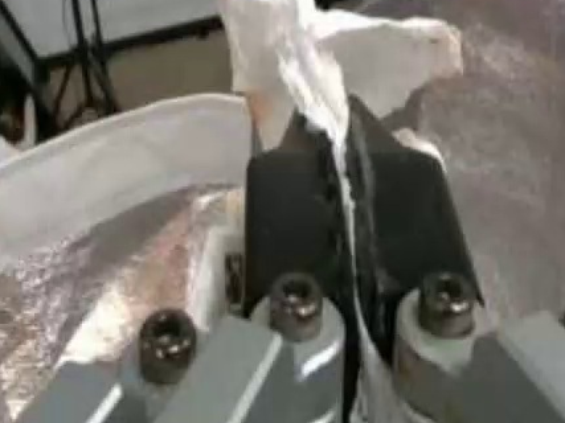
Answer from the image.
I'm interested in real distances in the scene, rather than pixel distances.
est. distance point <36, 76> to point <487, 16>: 103.3in
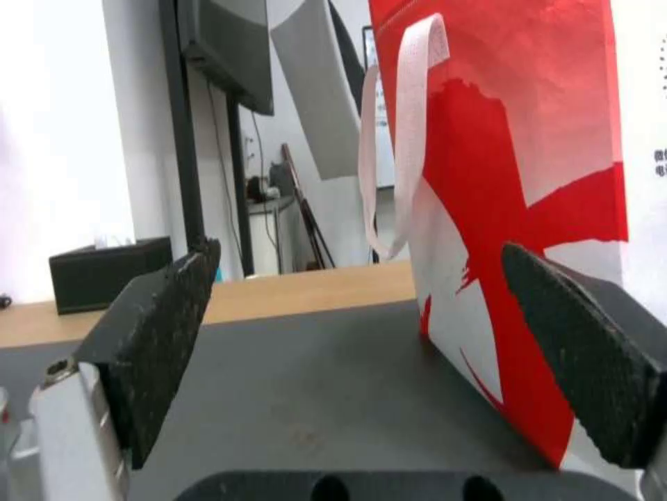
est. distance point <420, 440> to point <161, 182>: 35.7in
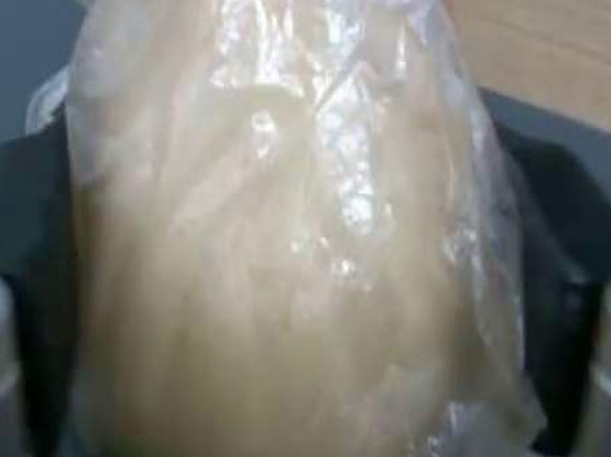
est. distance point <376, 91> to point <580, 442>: 1.8in
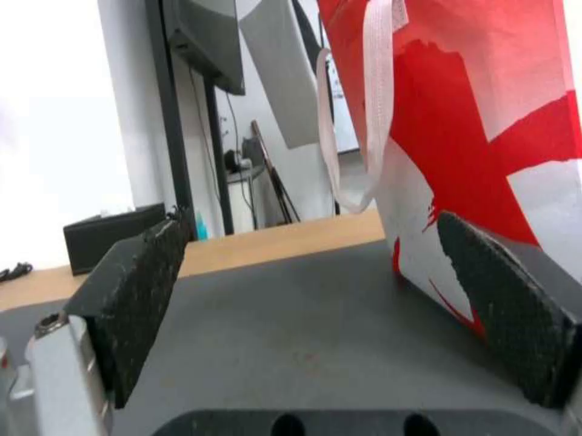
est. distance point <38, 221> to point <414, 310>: 39.5in
